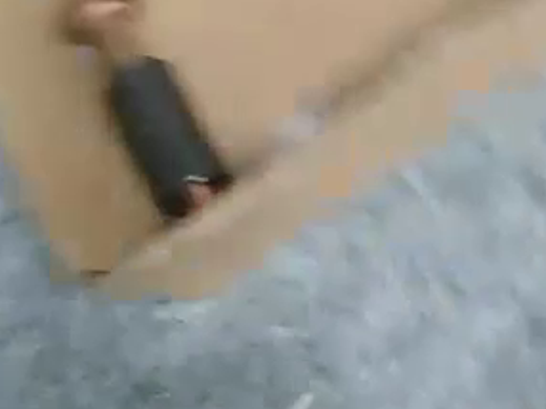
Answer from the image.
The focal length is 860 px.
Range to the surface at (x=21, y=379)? ~9.1in
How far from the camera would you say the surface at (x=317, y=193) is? ~7.9in
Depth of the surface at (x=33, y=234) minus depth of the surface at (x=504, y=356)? ~2.2in
